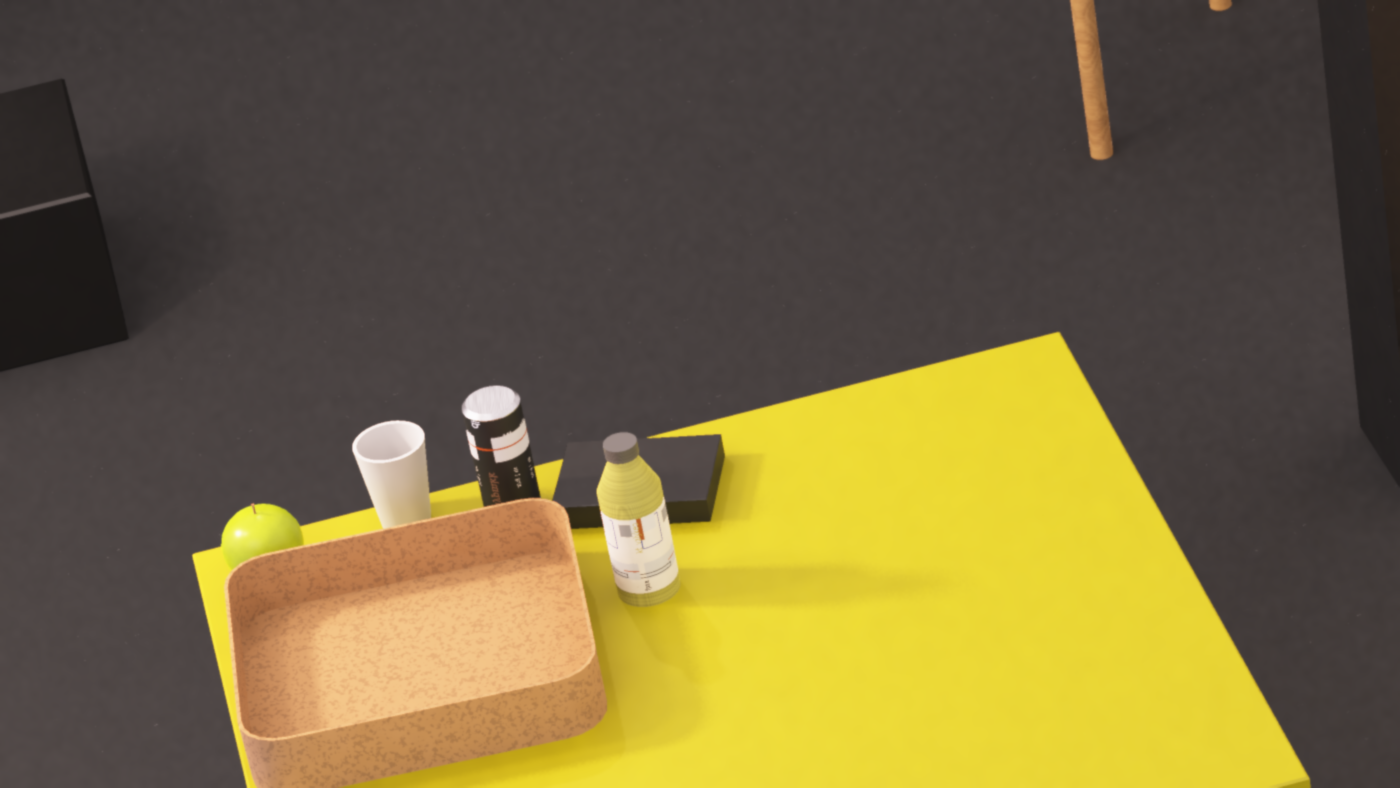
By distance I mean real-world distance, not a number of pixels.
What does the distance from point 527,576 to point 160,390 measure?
1.654 metres

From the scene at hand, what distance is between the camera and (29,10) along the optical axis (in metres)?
6.770

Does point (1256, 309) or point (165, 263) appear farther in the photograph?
point (165, 263)

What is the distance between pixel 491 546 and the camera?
431.7cm

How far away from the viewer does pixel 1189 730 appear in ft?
13.015

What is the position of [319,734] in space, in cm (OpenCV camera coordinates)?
(-32.2, 28.8, 405.4)

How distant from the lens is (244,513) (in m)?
4.339

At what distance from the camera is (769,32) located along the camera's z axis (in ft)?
20.919

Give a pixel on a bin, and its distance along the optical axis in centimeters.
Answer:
[412, 647], 423.5 centimeters

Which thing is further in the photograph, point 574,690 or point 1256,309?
point 1256,309

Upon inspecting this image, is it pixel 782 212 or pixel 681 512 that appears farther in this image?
pixel 782 212

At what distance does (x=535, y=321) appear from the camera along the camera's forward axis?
586.1 centimetres

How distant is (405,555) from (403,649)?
109 mm

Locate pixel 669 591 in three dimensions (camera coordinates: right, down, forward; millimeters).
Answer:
(-27, 175, 4237)

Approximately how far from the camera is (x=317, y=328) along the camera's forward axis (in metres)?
5.928

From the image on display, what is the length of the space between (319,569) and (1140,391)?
4.910 ft

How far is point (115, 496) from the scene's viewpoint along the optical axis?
5682 millimetres

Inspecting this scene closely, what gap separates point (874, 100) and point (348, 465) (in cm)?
94.7

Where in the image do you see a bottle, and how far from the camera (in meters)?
[636,525], 4.188 meters
